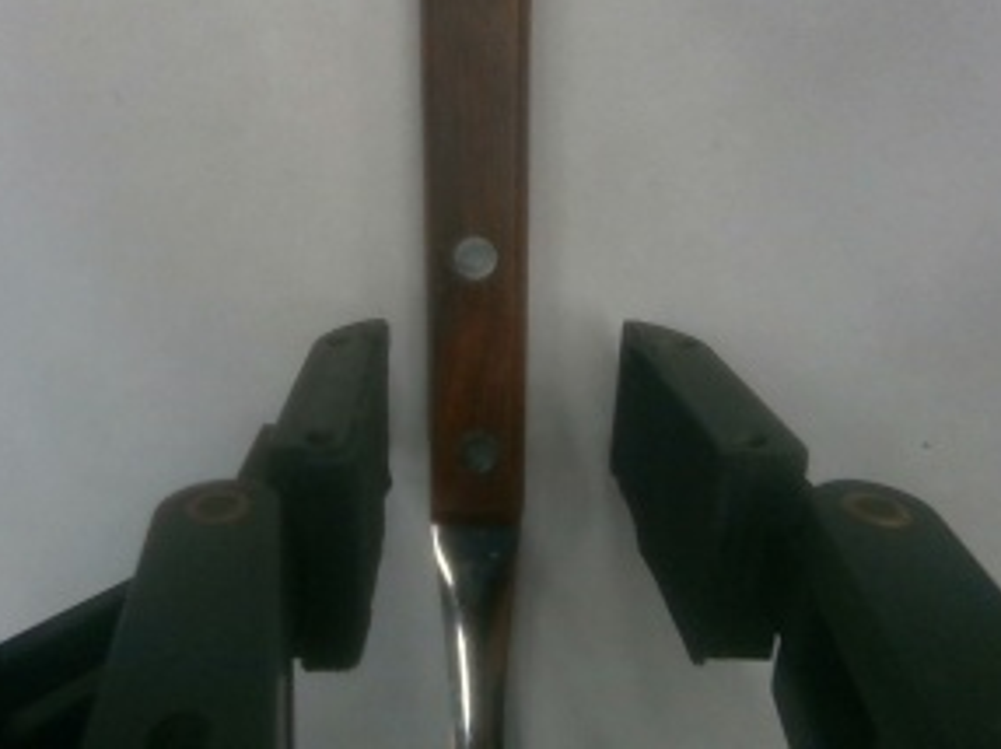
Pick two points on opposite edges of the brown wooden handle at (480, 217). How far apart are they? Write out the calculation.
Physical size ≈ 1.1 cm
Edge pixels: (428, 217), (523, 217)
Size in the image = 523 - 428 = 95 px
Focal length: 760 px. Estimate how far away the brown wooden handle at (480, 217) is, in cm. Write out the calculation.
Distance = focal length × physical size / size in the image = 760 × 1.1 / 95 = 8.8 cm
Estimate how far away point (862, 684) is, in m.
0.053
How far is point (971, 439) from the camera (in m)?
0.111
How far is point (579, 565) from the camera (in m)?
0.115
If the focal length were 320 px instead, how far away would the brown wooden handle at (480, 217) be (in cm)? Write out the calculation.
Distance = focal length × physical size / size in the image = 320 × 1.1 / 95 = 3.7 cm
